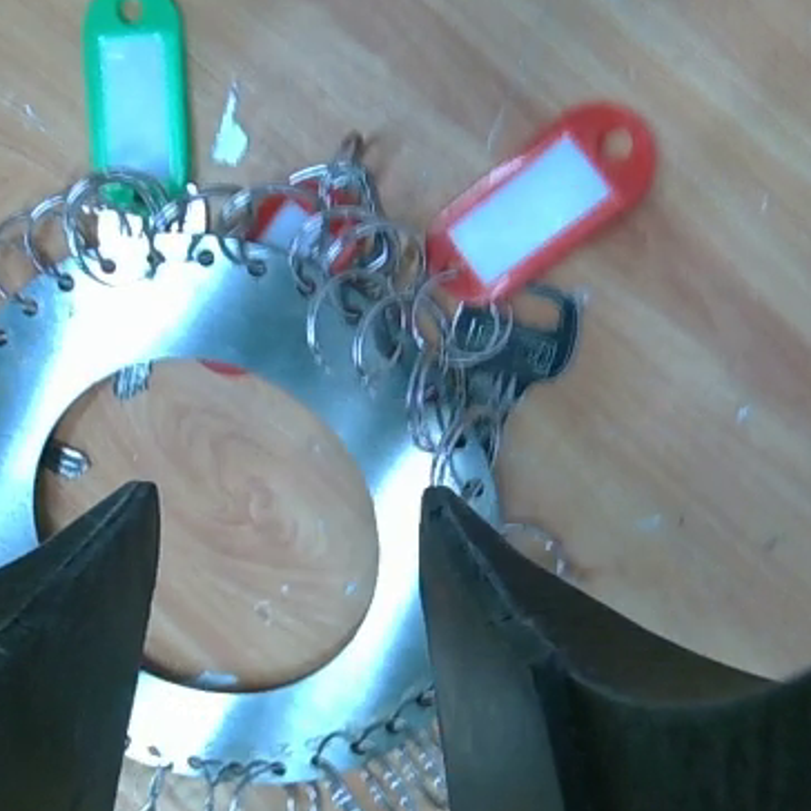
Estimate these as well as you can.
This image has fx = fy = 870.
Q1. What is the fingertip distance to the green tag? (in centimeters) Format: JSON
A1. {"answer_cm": 9.8}

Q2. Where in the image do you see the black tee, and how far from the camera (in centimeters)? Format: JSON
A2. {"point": null, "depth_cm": null}

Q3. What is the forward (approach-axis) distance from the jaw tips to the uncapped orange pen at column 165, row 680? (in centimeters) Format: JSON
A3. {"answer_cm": null}

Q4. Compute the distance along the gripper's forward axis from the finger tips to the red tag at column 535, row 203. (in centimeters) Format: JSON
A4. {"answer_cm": 5.7}

